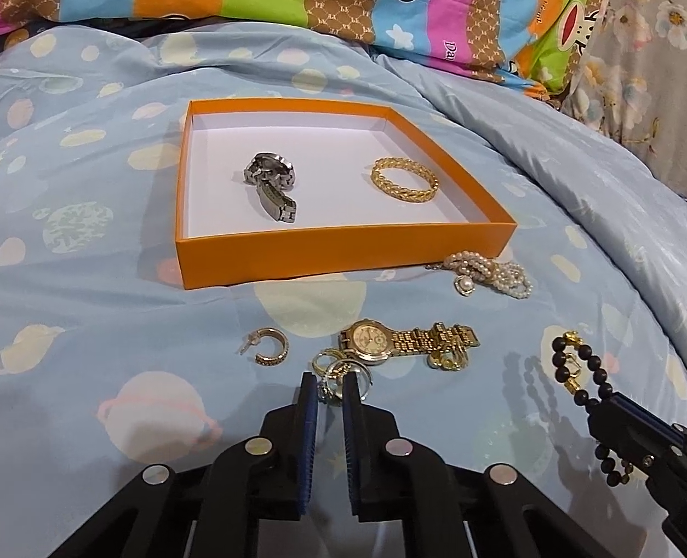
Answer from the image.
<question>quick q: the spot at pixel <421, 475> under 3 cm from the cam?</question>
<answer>no</answer>
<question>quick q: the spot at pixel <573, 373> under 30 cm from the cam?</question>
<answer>yes</answer>
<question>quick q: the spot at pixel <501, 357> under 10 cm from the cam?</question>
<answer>no</answer>
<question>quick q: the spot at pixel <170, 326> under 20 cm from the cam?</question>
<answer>yes</answer>
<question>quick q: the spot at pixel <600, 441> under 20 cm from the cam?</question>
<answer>yes</answer>
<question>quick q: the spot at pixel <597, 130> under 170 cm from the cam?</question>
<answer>yes</answer>
